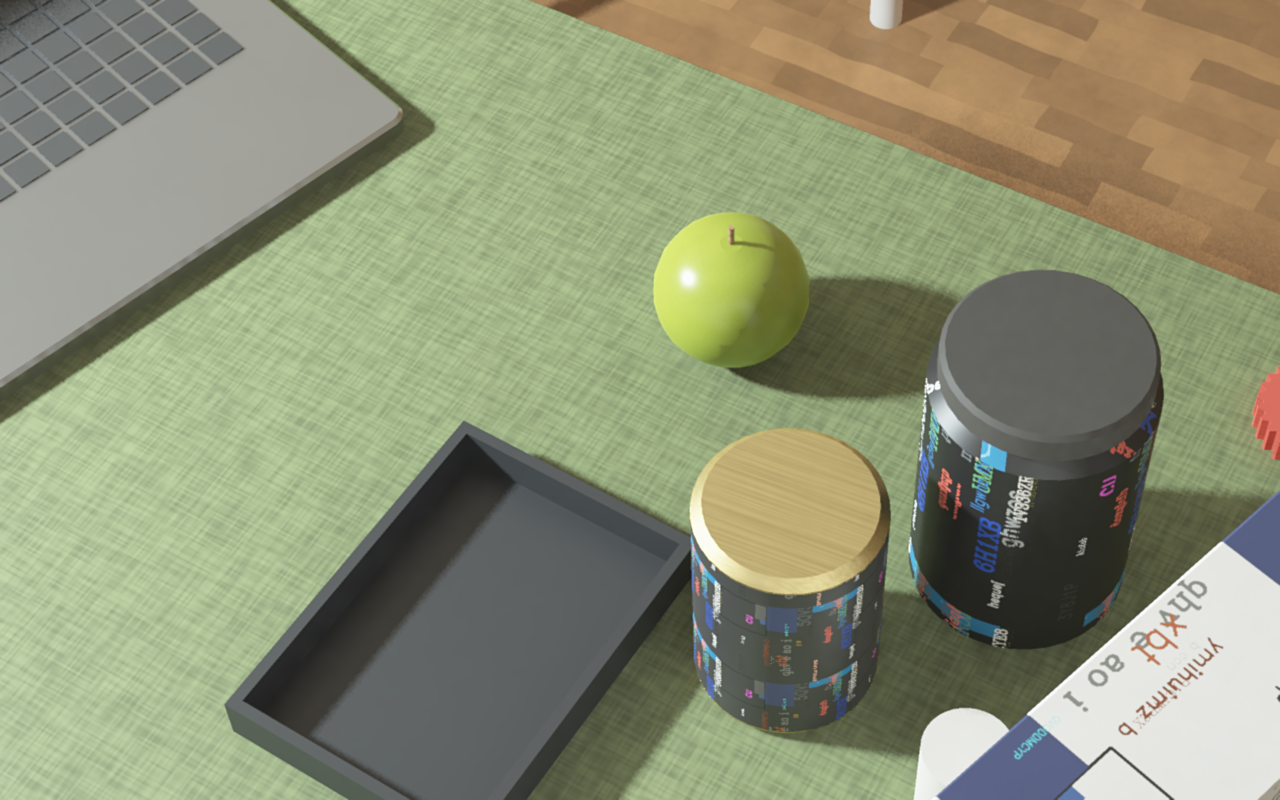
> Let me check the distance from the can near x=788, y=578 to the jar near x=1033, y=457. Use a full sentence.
The segment joining the can near x=788, y=578 and the jar near x=1033, y=457 has a length of 9.8 cm.
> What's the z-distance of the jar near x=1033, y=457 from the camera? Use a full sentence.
From the viewpoint of this photo, the jar near x=1033, y=457 is 87.1 cm away.
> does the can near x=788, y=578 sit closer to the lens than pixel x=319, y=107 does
Yes
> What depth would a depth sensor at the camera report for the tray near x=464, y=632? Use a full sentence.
The estimated depth of the tray near x=464, y=632 from the camera is 98.6 cm.
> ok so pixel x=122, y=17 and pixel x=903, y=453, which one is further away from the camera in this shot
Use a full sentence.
Depth comparison of pixel x=122, y=17 and pixel x=903, y=453: the farther is pixel x=122, y=17.
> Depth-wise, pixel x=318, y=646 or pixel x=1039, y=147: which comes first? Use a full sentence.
For pixel x=318, y=646 versus pixel x=1039, y=147, closer to the camera is pixel x=318, y=646.
